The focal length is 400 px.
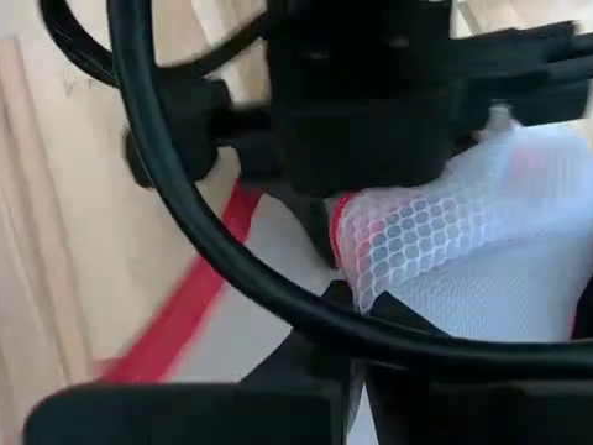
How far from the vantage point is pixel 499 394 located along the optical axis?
39 millimetres

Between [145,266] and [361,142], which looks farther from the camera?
[145,266]

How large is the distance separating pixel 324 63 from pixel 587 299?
22.1 cm

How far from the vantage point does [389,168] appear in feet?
0.361

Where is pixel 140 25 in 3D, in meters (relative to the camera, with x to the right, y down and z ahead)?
(-0.024, -0.031, 0.063)

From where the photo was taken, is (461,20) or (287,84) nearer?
(287,84)

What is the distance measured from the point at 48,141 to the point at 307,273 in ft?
0.524

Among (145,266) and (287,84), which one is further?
(145,266)

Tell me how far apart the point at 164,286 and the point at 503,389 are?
197 mm

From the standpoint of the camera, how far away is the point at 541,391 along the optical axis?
0.034m

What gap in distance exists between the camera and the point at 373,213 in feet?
0.376

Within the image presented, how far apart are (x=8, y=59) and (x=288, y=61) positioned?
0.696 ft

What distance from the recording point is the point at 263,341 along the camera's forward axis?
0.698 feet

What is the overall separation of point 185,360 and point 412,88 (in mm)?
172

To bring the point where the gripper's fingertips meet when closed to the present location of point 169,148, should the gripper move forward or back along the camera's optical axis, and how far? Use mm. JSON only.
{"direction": "back", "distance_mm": 45}

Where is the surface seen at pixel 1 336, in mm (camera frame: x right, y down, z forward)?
(-143, 56, 198)

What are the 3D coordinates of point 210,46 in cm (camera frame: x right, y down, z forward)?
(-5.3, -10.9, 25.0)

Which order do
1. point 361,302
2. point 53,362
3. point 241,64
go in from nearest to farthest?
point 361,302
point 53,362
point 241,64

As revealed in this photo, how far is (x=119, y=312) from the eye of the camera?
0.207 metres

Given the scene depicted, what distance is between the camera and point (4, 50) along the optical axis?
0.232 metres

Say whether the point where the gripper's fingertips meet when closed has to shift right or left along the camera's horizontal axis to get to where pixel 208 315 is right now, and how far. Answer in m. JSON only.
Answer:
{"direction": "left", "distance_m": 0.061}

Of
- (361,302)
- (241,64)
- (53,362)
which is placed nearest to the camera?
(361,302)

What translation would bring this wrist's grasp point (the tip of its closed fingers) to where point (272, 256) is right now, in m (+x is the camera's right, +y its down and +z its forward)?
(-0.028, 0.000, 0.116)

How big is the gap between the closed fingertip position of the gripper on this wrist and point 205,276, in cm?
12.4

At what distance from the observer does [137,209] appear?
22.0 cm

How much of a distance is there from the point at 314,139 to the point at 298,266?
4.97 inches

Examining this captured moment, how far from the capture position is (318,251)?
227 mm
